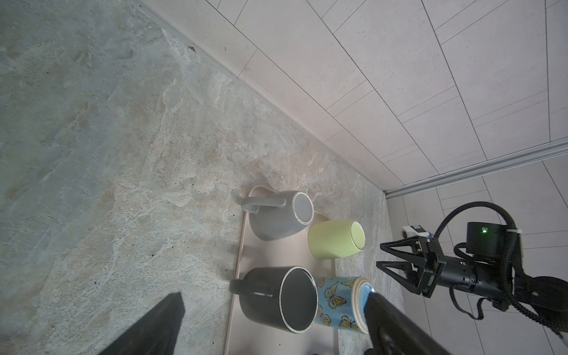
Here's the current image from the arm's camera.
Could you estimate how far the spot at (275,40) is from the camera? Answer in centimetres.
42.0 centimetres, roughly.
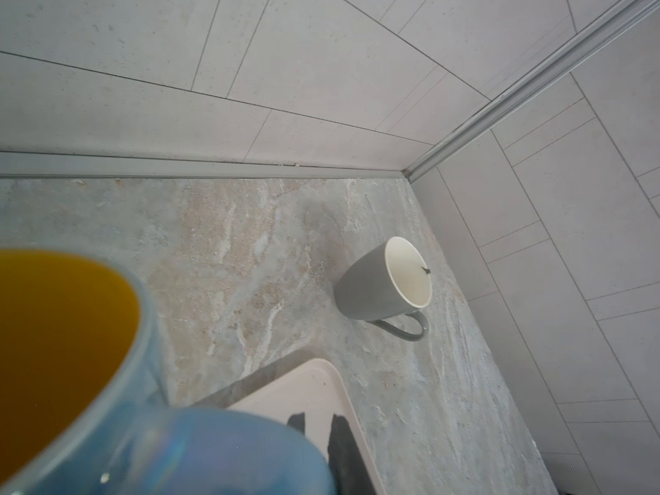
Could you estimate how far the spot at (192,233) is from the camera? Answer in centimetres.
29.0 centimetres, roughly.
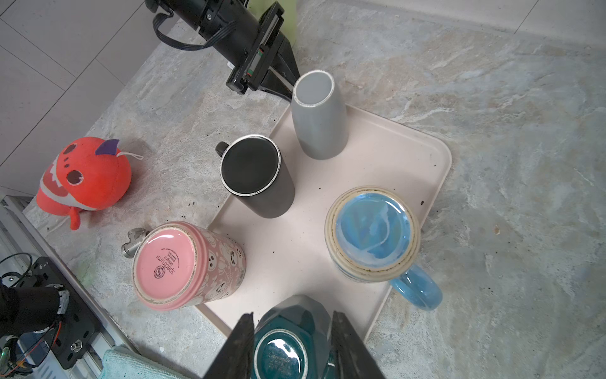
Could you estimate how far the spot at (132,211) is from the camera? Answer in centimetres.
40.0 centimetres, roughly.
